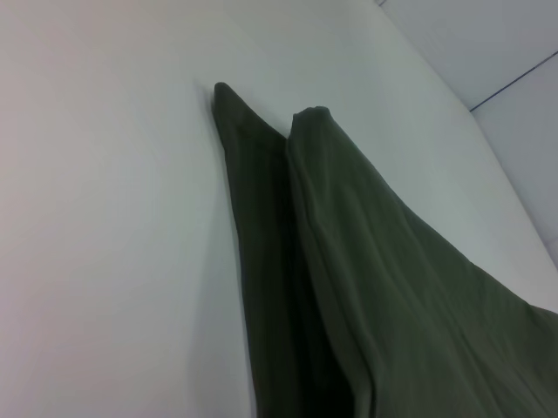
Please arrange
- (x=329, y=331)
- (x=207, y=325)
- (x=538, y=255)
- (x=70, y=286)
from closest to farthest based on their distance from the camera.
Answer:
(x=70, y=286)
(x=207, y=325)
(x=329, y=331)
(x=538, y=255)

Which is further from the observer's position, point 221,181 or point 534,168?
point 534,168

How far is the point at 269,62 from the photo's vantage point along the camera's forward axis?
405mm

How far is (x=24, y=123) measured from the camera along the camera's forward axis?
0.598ft

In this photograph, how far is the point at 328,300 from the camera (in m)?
0.246

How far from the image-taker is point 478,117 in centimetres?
125.2

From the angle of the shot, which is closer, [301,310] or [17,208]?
[17,208]

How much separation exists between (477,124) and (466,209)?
0.659m

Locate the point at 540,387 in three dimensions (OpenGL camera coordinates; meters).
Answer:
(0.233, -0.152, -0.467)

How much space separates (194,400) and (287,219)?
12.8 cm

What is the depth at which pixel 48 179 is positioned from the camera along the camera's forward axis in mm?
176

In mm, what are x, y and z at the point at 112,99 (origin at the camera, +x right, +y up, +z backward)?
(-69, 49, -229)

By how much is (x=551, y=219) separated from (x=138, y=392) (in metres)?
1.063

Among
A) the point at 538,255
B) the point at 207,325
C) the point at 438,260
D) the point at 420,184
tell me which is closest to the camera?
the point at 207,325

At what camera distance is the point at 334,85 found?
19.92 inches

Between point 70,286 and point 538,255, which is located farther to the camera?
point 538,255

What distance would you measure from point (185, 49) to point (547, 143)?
102.3cm

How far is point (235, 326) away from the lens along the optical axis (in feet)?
0.687

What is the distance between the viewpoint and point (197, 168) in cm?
24.9

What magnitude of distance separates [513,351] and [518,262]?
0.295 meters

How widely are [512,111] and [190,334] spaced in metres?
1.192

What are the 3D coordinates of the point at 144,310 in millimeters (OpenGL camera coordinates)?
(-43, -33, -178)

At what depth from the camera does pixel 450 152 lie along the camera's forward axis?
0.786 meters
